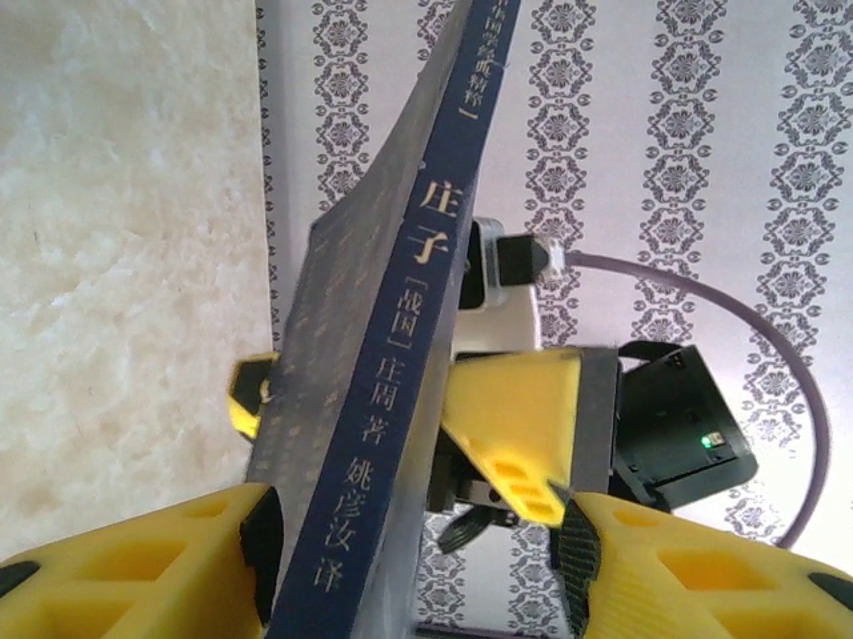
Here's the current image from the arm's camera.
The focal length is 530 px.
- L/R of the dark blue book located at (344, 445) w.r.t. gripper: Left
